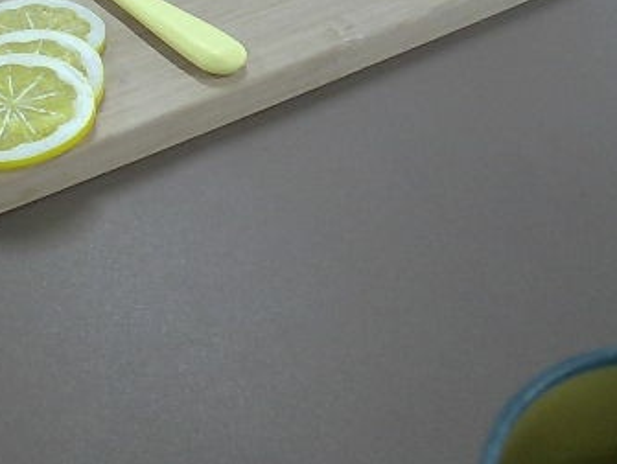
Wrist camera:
(1) How far do you reckon the surface at column 23, row 400 is from the surface at column 448, row 81?
Solution: 22.7 centimeters
(2) What is the depth value of the surface at column 116, row 391?
Solution: 24.8 centimeters
(3) Is the surface at column 23, row 400 farther from the camera than the surface at column 8, row 264, or is it the other way around?
Solution: the surface at column 8, row 264
(4) i need the depth for the surface at column 48, row 260
Solution: 28.3 centimeters
(5) Is distance camera to the surface at column 398, row 50 smaller than 50 centimeters? Write 1 for yes and 0 for no.
Solution: 1
(6) What's the camera depth reading for the surface at column 448, row 81?
Solution: 37.7 centimeters
